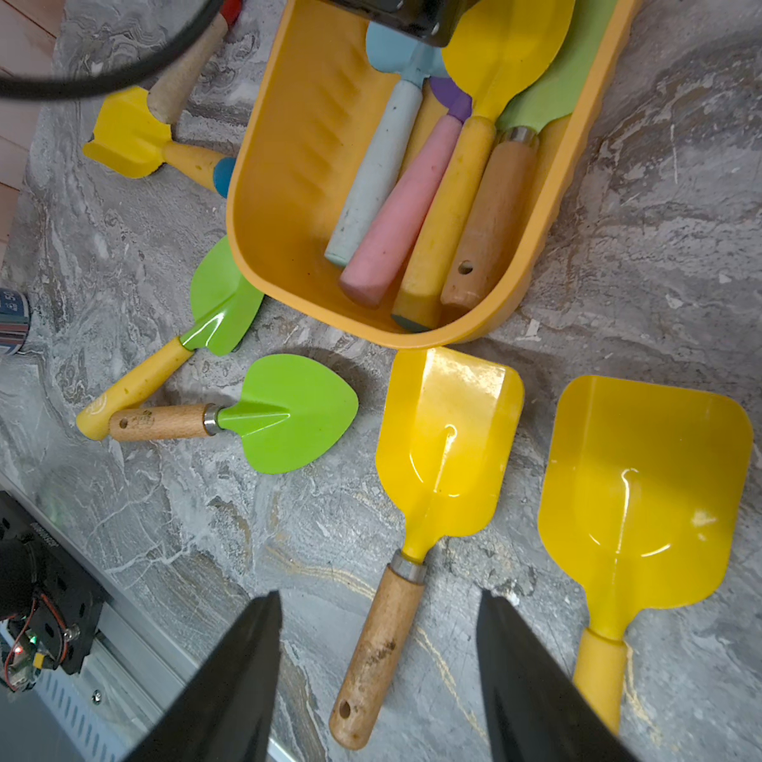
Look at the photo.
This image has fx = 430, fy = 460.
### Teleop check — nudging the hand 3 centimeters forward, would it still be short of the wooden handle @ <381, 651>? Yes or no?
yes

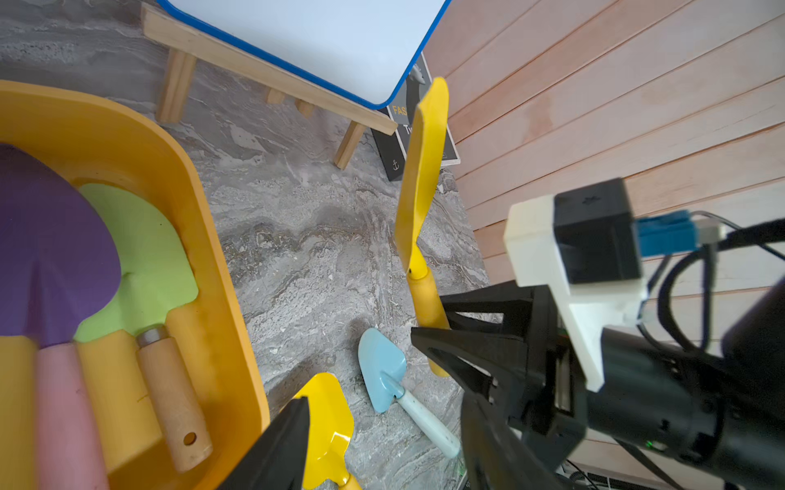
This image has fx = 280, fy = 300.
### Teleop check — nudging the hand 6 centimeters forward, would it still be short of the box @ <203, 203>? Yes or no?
yes

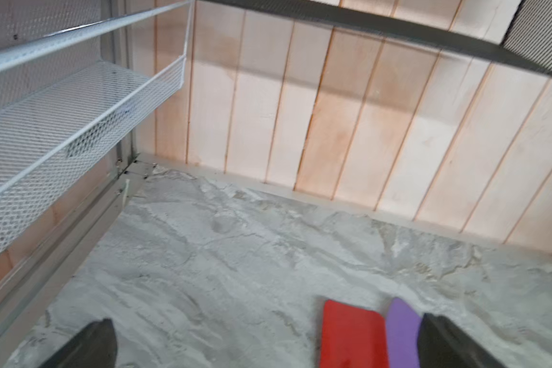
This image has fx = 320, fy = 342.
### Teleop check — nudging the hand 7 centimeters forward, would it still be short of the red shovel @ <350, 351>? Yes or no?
yes

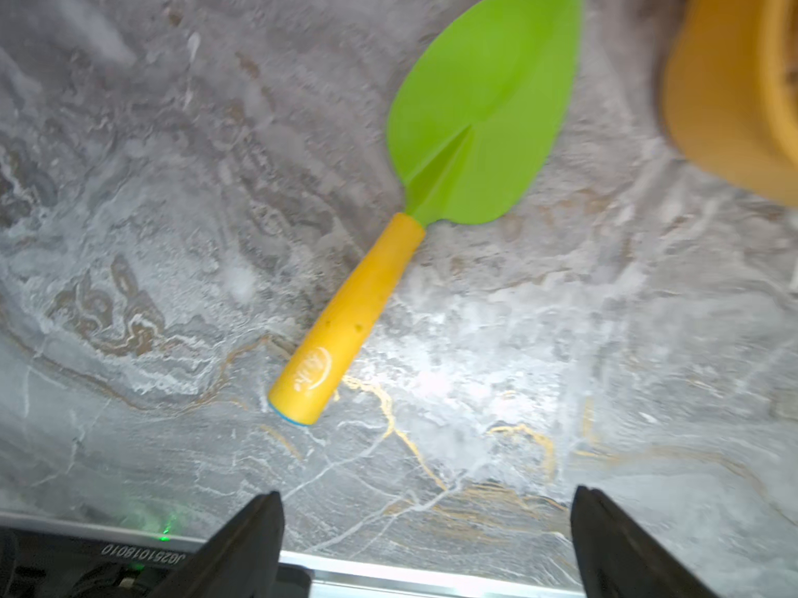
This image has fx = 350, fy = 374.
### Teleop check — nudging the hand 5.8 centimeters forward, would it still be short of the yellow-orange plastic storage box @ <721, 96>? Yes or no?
yes

